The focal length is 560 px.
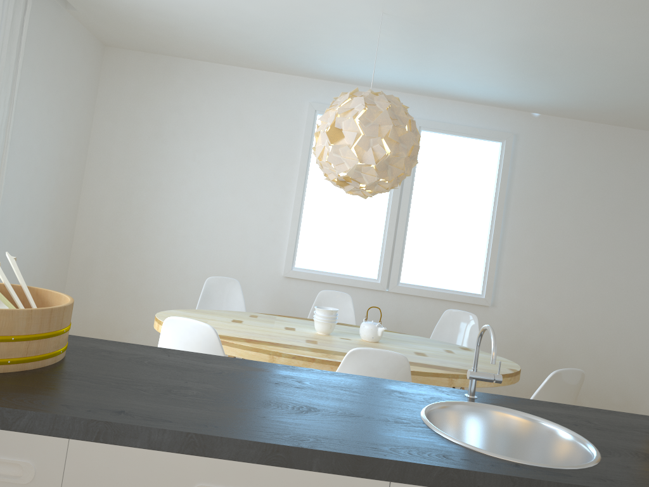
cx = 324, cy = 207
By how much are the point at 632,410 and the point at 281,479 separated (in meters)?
5.15

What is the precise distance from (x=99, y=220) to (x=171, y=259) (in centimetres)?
72

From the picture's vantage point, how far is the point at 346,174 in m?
3.12

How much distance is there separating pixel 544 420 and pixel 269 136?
3.95 meters

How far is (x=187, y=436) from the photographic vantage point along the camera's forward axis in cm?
104

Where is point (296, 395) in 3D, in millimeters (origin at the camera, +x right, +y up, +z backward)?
(-67, -455, -1364)

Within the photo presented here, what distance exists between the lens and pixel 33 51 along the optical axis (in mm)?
3830

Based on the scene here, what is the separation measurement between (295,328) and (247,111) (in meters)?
2.32

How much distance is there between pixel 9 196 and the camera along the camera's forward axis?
149 inches

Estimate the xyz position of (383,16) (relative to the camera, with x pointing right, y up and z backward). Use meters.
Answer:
(0.36, 1.17, -3.43)

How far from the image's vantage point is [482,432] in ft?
4.91

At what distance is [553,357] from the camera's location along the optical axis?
5.09 m

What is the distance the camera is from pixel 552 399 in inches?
99.0

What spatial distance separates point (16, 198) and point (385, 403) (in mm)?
3422

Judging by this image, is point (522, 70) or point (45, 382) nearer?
point (45, 382)

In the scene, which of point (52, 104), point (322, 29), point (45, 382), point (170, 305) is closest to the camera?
point (45, 382)

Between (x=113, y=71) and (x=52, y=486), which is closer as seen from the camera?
(x=52, y=486)

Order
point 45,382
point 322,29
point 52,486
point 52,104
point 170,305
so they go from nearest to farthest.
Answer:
point 52,486 → point 45,382 → point 322,29 → point 52,104 → point 170,305

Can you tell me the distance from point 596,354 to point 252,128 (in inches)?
147

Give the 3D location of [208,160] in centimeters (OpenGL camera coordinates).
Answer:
(-104, 42, -503)

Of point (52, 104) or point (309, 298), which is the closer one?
point (52, 104)

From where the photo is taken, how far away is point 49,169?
4317mm

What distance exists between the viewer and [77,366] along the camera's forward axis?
1.33 m
